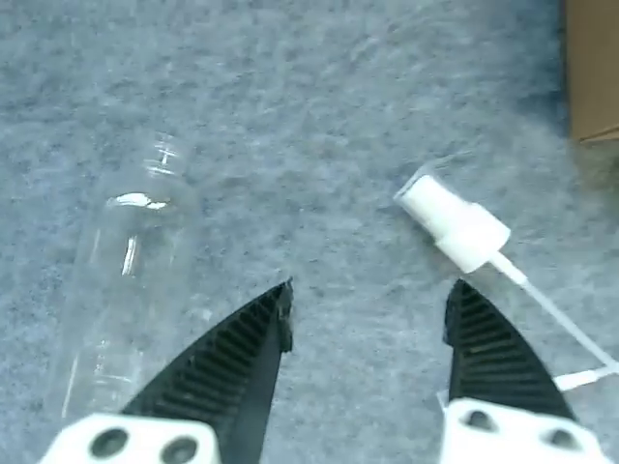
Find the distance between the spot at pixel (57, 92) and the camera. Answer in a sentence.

It's about 7.4 inches away.

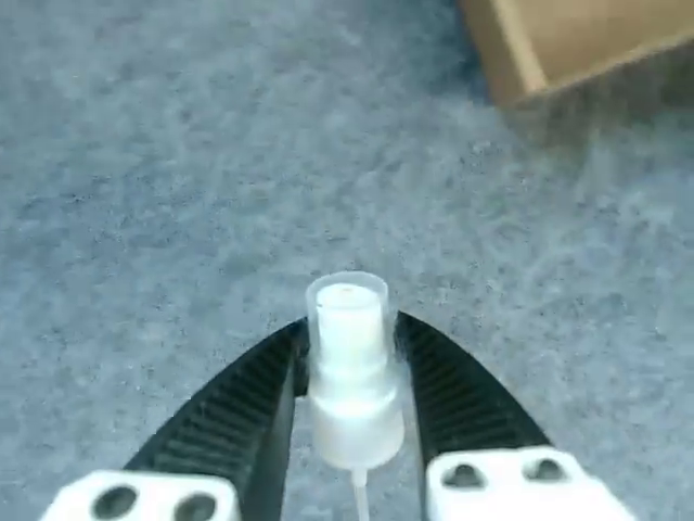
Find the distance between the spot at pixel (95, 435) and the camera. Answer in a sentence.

It's about 8.6 inches away.

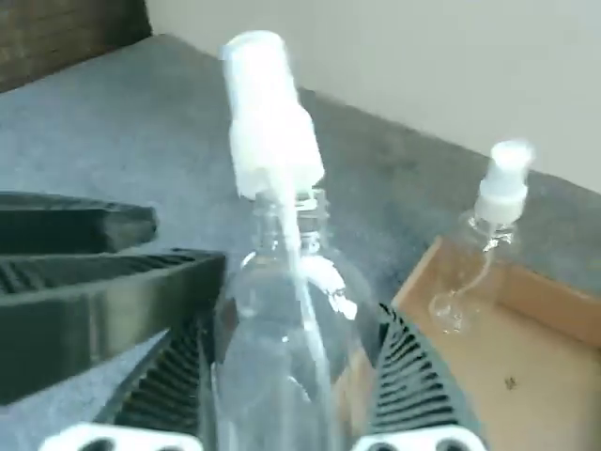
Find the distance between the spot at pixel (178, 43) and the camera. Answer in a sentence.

It's about 24.5 inches away.

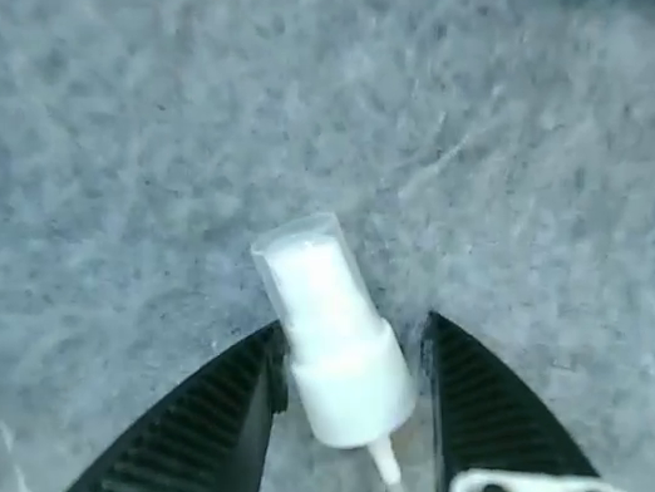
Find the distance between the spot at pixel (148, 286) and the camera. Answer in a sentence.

It's about 4.7 inches away.

